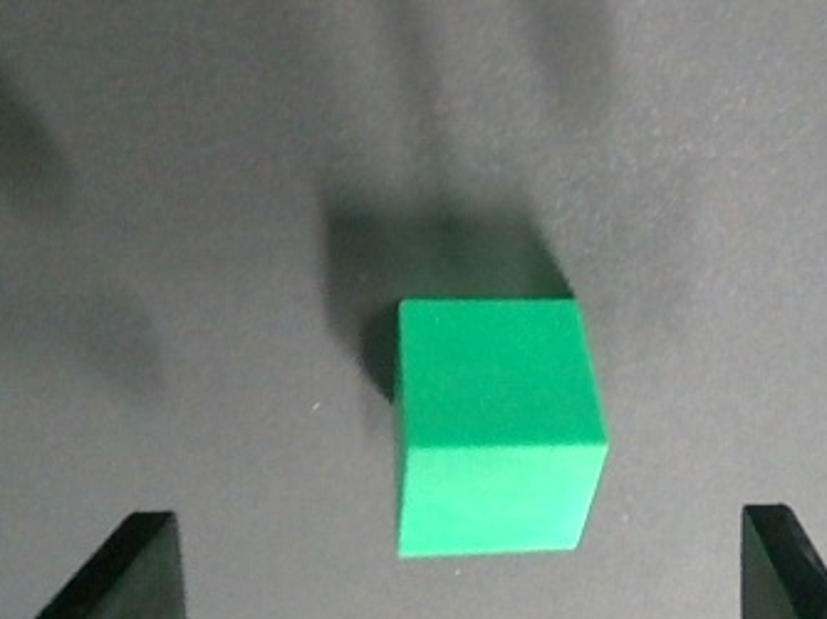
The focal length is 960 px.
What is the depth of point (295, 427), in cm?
20.4
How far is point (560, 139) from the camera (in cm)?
16.2
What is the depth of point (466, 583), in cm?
25.7
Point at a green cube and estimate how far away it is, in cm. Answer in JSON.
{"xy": [503, 427], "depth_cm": 16.5}
